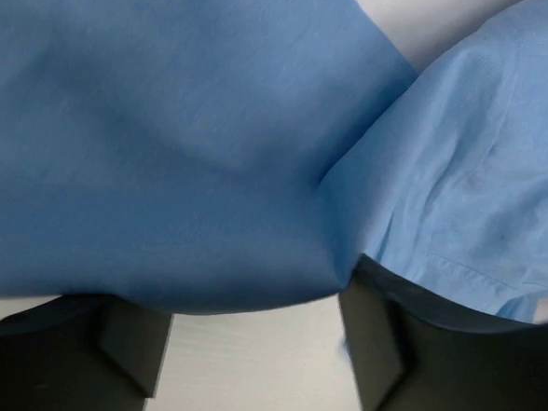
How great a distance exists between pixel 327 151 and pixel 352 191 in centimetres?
2.3

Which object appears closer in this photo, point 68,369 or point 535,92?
point 68,369

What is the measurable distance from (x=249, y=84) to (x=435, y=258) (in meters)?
0.152

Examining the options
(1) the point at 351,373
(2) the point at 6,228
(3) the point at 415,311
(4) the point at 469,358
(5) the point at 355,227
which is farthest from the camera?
(1) the point at 351,373

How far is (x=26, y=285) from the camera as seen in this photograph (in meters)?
0.108

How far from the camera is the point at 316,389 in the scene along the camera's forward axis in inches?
9.67

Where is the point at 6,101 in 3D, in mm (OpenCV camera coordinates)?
(-75, -29, 101)

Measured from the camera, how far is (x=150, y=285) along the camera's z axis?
0.358 ft

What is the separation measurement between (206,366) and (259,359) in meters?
0.032

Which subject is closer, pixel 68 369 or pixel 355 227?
pixel 68 369

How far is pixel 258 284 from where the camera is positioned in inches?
4.91

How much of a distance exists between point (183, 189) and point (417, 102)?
0.310ft

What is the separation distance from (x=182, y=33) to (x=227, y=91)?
0.023m

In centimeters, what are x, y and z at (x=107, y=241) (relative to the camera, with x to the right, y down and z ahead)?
(-5.2, 1.1, 11.3)

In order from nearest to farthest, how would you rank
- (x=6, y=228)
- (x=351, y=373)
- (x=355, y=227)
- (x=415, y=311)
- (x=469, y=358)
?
(x=469, y=358), (x=415, y=311), (x=6, y=228), (x=355, y=227), (x=351, y=373)

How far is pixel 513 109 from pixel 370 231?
0.282ft

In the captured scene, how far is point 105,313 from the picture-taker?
3.21 inches

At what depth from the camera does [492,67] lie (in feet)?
0.460

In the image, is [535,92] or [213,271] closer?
[213,271]

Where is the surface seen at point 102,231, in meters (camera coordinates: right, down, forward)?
(-0.054, 0.008, 0.114)

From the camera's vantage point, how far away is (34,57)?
99mm

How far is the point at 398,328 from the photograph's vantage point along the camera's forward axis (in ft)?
0.247

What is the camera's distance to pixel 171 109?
0.121 meters
